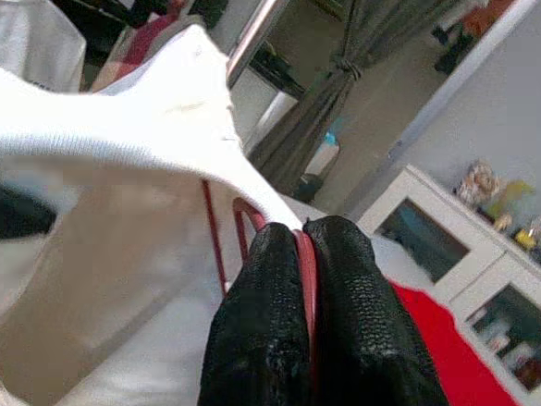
pixel x=36, y=30 distance from lens	21.2 inches
direct distance pixel x=424, y=188–pixel x=212, y=329	45.6 inches
pixel x=412, y=209 depth value	44.9 inches
further back: pixel x=212, y=329 or pixel x=424, y=188	pixel x=424, y=188
pixel x=134, y=16 vs pixel x=450, y=3 closest	pixel x=134, y=16
pixel x=32, y=57 distance to camera	21.6 inches
